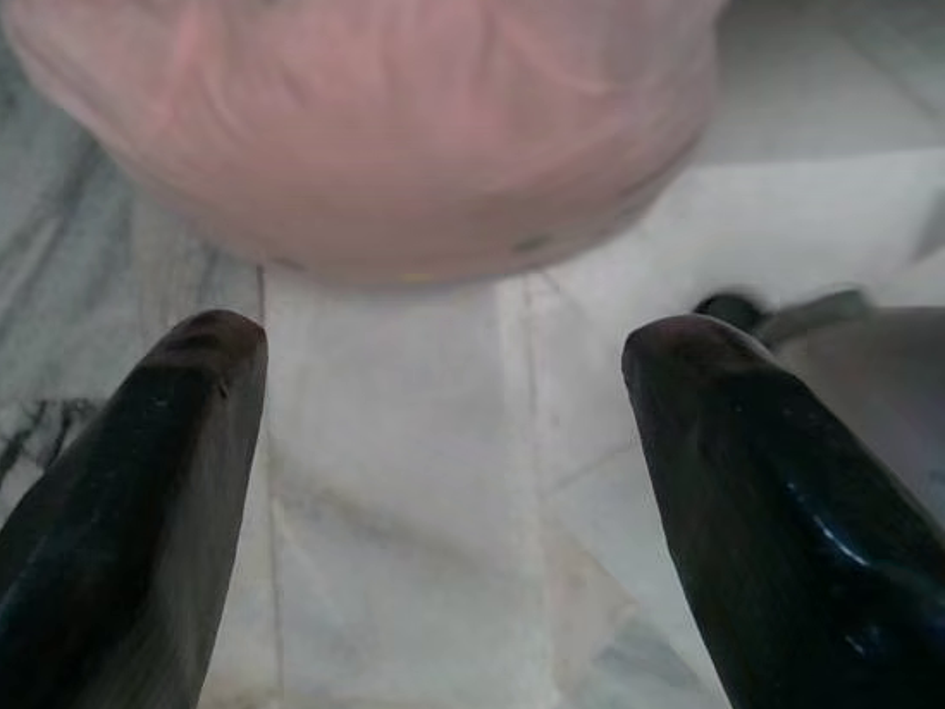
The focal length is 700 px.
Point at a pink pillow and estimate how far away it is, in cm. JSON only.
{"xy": [395, 76], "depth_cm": 36.0}
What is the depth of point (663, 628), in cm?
58.7
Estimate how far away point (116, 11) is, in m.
0.372
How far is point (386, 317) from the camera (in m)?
0.652
